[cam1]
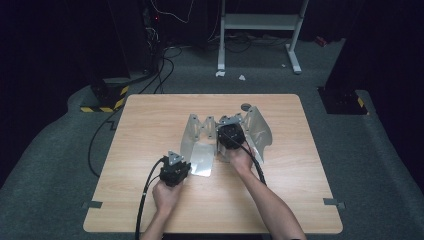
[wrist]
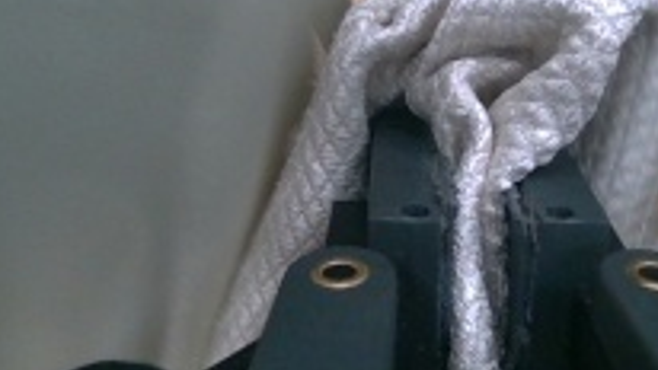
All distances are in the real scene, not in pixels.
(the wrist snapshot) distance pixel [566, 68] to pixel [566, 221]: 0.022 meters
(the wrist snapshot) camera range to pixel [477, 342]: 0.081 meters
